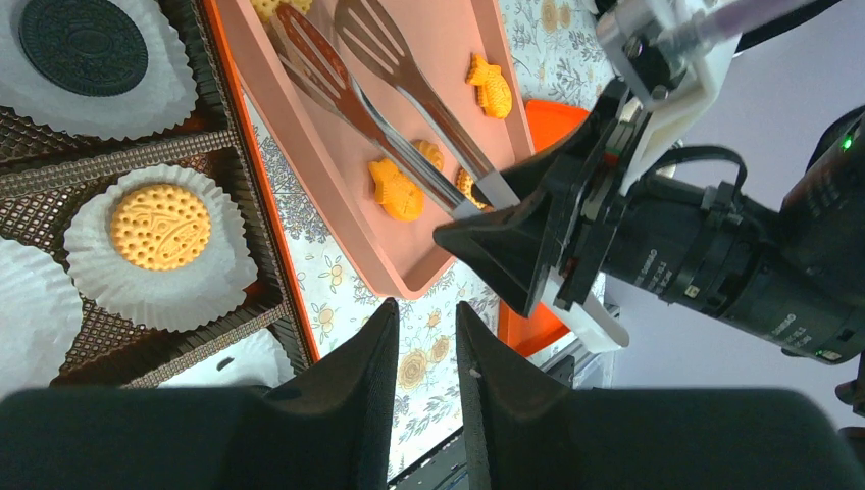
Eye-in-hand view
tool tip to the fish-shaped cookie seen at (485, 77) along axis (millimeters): 295
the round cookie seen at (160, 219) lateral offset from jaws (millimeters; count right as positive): -145
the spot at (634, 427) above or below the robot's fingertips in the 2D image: below
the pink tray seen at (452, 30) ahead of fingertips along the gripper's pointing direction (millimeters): 303
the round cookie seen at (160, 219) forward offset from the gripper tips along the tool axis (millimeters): 80
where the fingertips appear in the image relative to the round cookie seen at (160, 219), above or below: below
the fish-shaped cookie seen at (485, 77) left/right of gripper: right
